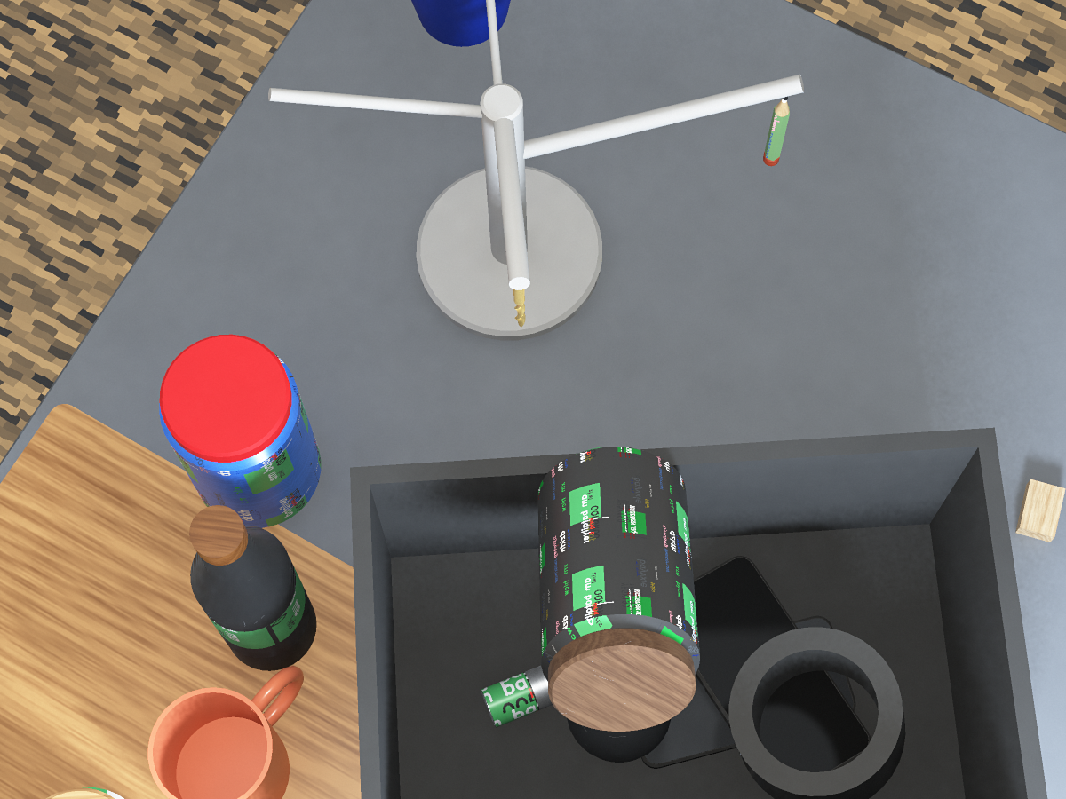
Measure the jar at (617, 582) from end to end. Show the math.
Actual size: about 16.1 cm
Edge pixels: (614, 446), (622, 730)
Size in pixels = sqrt((622 - 614)^2 + (730 - 446)^2) = 284 px
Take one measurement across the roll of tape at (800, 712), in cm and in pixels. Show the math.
Actual size: about 10.4 cm
Edge pixels: (729, 712), (902, 712)
Size in pixels = 902 - 729 = 173 px
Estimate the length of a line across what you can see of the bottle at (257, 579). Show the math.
Actual size: about 5.8 cm
Edge pixels: (207, 613), (290, 558)
Size in pixels = sqrt((290 - 207)^2 + (613 - 558)^2) = 100 px
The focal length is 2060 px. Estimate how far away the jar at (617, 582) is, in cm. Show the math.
Distance from the camera = focal length * actual size / size in pixels = 2060 * 16.1 / 284 = 116.8 cm
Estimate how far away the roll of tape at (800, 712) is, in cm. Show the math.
Distance from the camera = focal length * actual size / size in pixels = 2060 * 10.4 / 173 = 123.8 cm
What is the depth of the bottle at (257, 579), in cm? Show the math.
Distance from the camera = focal length * actual size / size in pixels = 2060 * 5.8 / 100 = 119.5 cm
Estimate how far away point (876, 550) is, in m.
1.36
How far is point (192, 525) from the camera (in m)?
1.14
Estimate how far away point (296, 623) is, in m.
1.28
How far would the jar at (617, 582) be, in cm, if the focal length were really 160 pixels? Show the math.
Distance from the camera = focal length * actual size / size in pixels = 160 * 16.1 / 284 = 9.1 cm
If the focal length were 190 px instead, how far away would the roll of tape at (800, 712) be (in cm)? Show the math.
Distance from the camera = focal length * actual size / size in pixels = 190 * 10.4 / 173 = 11.4 cm
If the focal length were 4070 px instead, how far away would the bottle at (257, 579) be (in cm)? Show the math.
Distance from the camera = focal length * actual size / size in pixels = 4070 * 5.8 / 100 = 236.1 cm
